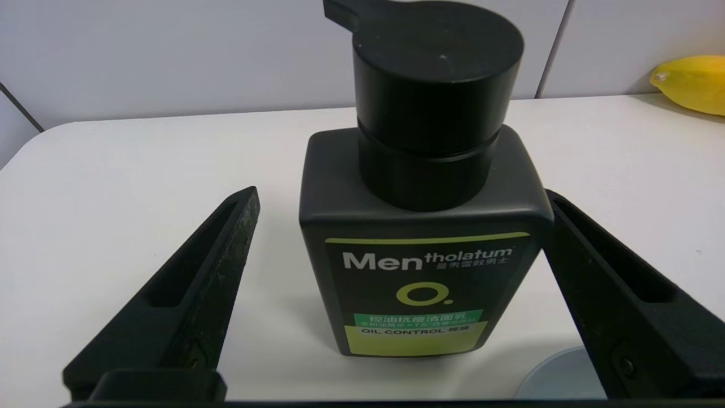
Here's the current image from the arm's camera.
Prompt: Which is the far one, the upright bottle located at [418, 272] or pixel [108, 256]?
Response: Pixel [108, 256] is the farther one.

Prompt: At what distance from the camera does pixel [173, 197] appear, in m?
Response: Estimated at 0.234 m.

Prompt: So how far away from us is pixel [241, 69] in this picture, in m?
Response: It's 0.266 m away.

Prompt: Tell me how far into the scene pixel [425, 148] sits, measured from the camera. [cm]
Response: 7.1 cm.

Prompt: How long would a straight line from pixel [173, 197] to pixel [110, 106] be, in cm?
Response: ~12.1 cm

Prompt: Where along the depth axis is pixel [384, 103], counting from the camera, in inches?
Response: The camera is 2.7 in from pixel [384, 103].

